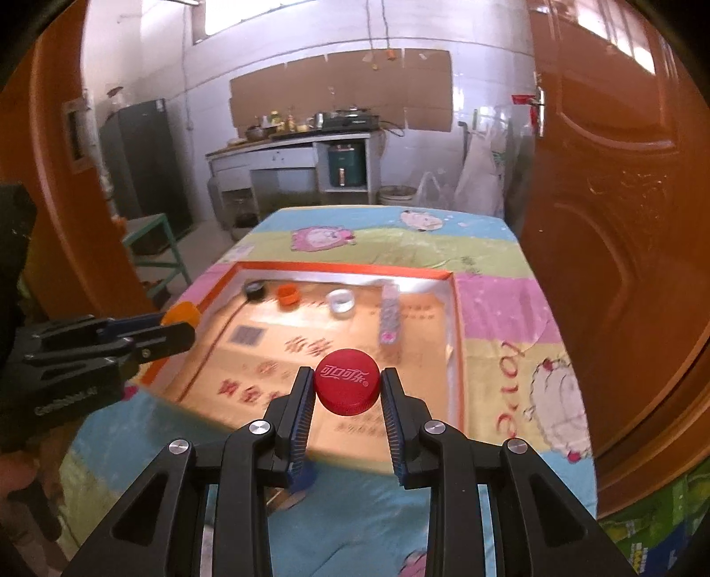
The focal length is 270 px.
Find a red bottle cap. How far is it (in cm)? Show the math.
Position in the image: (347, 387)
Edges: (347, 348), (347, 416)
Apparent size = 416 − 348 = 68 px
Actual size ≈ 3.1 cm
Depth = focal length × actual size ÷ apparent size = 270 × 3.1 ÷ 68 = 12.3 cm
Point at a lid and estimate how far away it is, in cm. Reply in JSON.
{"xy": [459, 337], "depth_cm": 23.3}
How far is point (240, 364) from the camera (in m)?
0.26
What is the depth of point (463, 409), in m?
0.18
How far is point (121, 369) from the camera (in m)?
0.09
